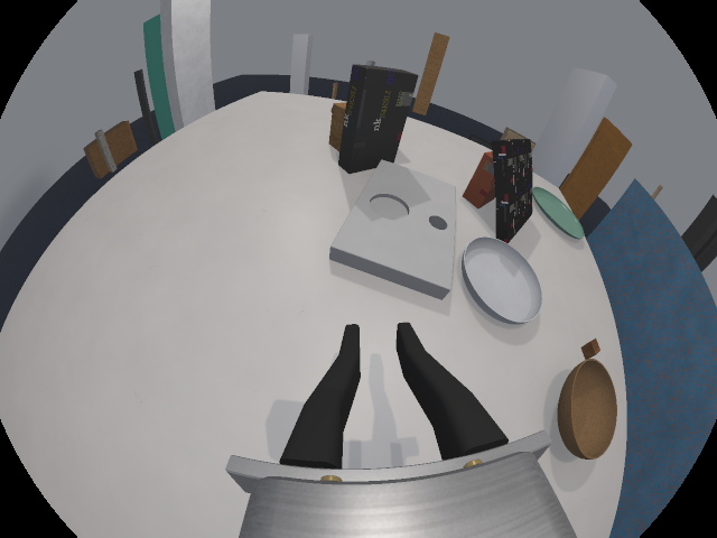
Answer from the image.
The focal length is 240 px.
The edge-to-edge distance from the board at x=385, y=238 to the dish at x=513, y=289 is 1.2 cm.
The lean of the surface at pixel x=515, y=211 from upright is 33°.
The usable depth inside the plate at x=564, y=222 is 1.3 cm.
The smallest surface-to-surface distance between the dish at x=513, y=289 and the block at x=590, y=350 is 9.8 cm.
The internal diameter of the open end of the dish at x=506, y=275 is 10.6 cm.
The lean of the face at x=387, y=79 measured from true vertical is 0°.
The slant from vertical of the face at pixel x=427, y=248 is 90°.
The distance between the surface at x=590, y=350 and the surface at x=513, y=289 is 13.9 cm.
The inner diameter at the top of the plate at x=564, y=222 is 14.4 cm.
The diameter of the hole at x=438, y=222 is 2.2 cm.
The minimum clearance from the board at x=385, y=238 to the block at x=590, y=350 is 21.1 cm.
